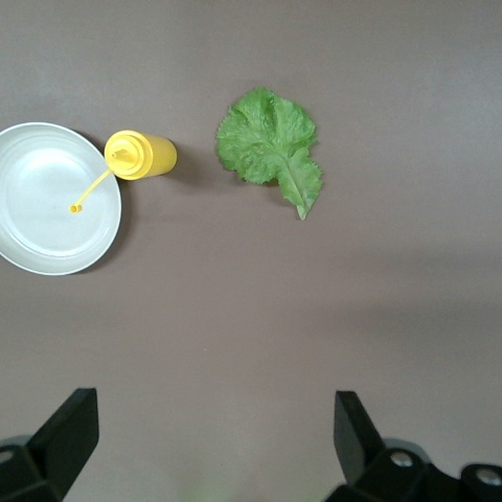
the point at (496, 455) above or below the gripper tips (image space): below
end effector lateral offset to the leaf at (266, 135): right 3.9 cm
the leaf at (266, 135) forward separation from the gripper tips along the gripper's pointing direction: 36.7 cm
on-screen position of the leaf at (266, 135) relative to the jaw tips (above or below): above
